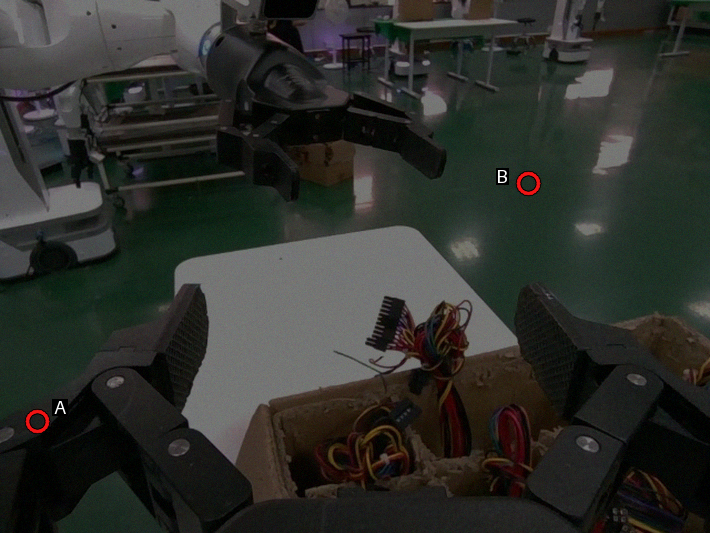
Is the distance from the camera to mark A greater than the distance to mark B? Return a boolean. False
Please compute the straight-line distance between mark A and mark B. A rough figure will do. Approx. 3.0 metres
